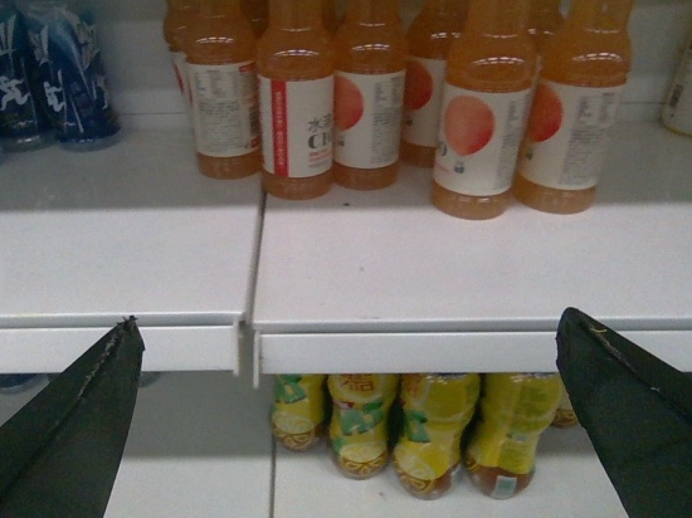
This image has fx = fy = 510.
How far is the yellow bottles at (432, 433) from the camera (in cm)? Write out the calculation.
Physical size ≈ 5.6 cm
Edge pixels: (400, 430), (462, 437)
Size in pixels = √((462 - 400)² + (437 - 430)²) = 62 px
Distance = focal length × physical size / size in pixels = 510 × 5.6 / 62 = 46.1 cm
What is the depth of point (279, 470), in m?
0.537
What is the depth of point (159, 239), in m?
0.385
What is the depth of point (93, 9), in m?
0.518
